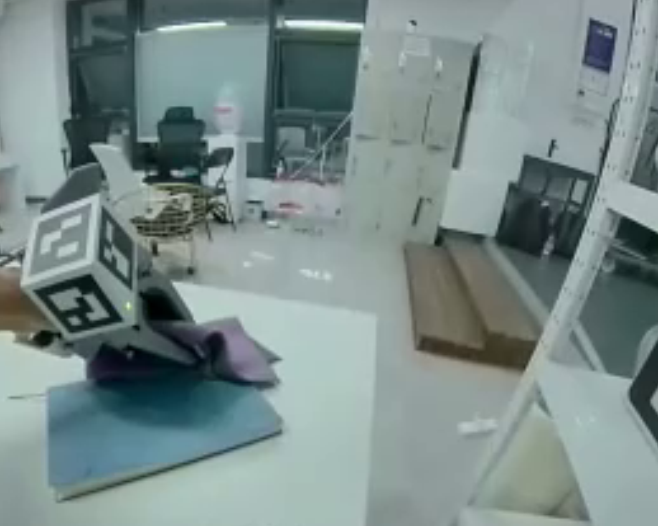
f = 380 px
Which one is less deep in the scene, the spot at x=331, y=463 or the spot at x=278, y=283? spot at x=331, y=463
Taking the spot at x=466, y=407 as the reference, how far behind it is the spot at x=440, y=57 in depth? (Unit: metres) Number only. 1.54
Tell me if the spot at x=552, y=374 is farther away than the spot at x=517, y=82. No.
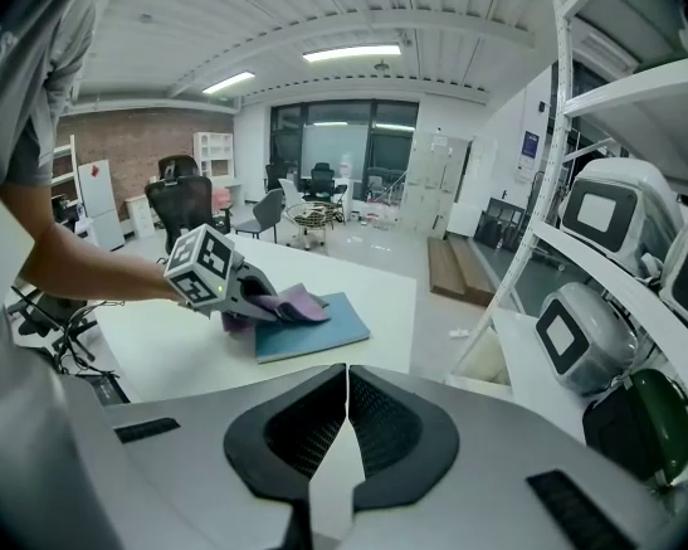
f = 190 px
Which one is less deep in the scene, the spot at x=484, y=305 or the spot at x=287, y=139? spot at x=484, y=305
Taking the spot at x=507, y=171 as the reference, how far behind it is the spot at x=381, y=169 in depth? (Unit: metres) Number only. 1.06
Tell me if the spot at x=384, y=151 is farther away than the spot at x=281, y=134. No.
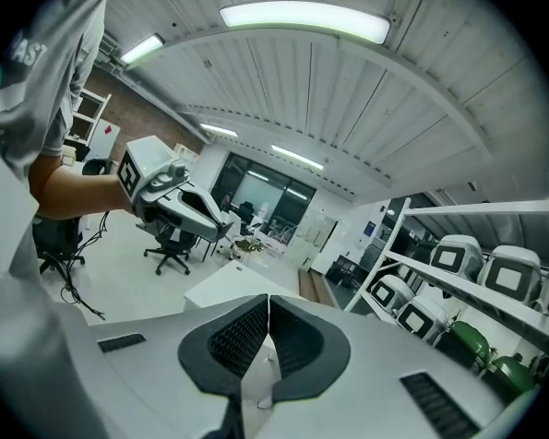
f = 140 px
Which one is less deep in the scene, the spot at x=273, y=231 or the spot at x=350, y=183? spot at x=350, y=183
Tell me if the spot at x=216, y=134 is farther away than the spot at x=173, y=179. Yes.
